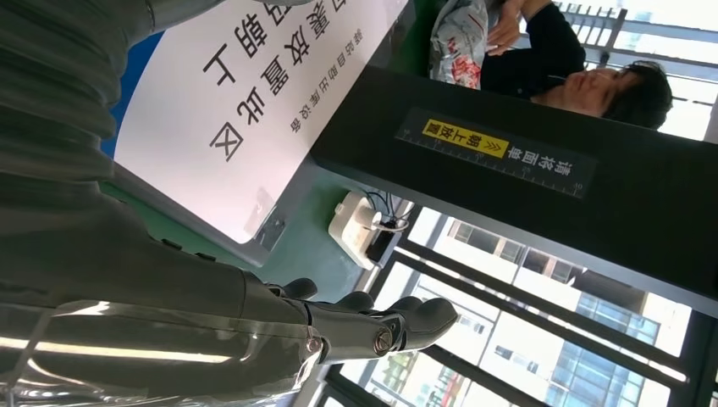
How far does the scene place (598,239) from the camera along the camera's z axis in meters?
0.328

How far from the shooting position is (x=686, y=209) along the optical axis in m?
0.317

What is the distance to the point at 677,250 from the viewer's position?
0.310 metres

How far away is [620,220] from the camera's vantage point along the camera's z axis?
0.328m

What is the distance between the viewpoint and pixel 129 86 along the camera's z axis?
24.2 cm

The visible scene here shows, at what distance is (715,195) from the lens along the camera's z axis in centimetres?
31.5

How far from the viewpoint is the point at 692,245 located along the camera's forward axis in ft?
1.010

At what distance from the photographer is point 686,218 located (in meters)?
0.315

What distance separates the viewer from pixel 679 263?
307 millimetres
